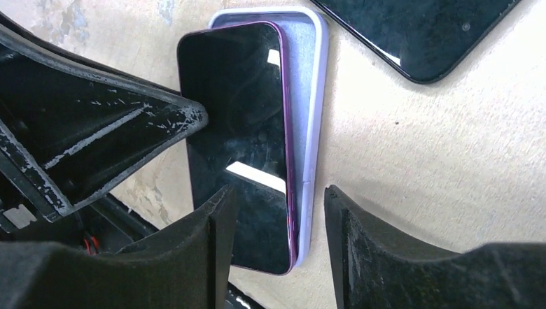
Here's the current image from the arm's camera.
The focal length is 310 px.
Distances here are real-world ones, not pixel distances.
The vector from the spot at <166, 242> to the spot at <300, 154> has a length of 10 centimetres.
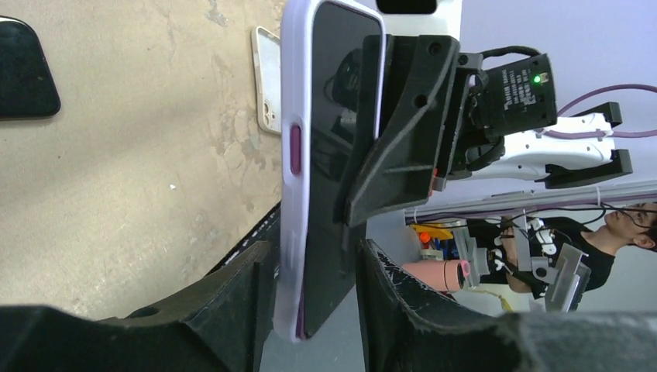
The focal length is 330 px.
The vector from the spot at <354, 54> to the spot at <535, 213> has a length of 80 centimetres.
